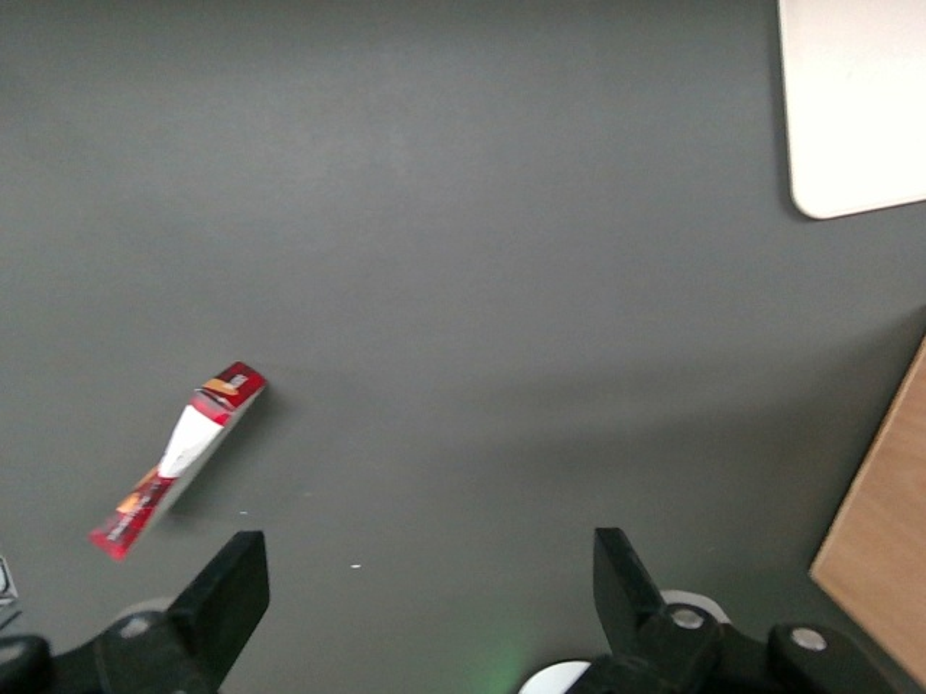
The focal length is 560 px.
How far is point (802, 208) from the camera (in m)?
0.584
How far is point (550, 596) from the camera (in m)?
0.690
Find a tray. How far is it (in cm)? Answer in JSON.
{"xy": [852, 100], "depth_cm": 56.1}
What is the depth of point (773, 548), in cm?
67.0
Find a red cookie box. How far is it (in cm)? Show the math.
Pixel: (178, 460)
Endpoints: (102, 551), (248, 366)
Size in pixels = sqrt((248 - 102)^2 + (551 - 366)^2) = 236 px
True size: about 23.7 cm
Depth = focal length * true size / size in pixels = 560 * 23.7 / 236 = 56.2 cm
